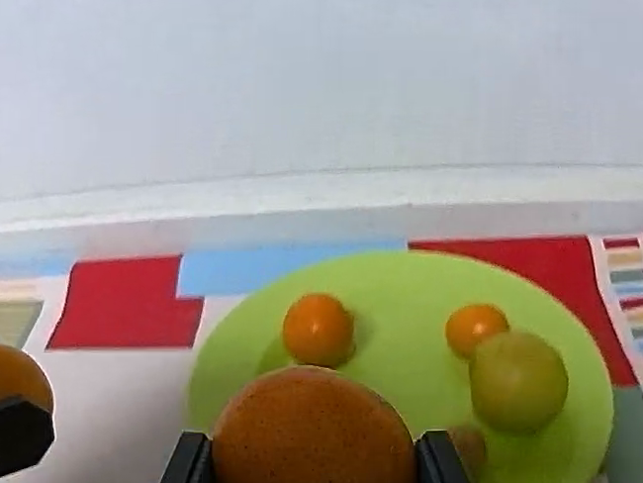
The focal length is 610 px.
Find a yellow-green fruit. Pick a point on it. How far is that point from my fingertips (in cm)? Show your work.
Where the fingertips would meet: pixel (318, 450), depth ≈ 12.9 cm
Yellow-green fruit: pixel (515, 372), depth ≈ 26.9 cm
Ahead = object depth - fingertip depth = 26.9 - 12.9 = 14.0 cm
Right of the fingertips ≈ 9.2 cm
Down from the fingertips ≈ 0.5 cm
Straight-line distance = sqrt(ahead^2 + right^2 + down^2) = sqrt(14.0^2 + 9.2^2 + 0.5^2) = 16.8 cm
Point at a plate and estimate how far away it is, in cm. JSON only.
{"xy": [401, 296], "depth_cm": 37.3}
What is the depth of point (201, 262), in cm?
41.9
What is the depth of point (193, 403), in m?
0.306
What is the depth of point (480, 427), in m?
0.294
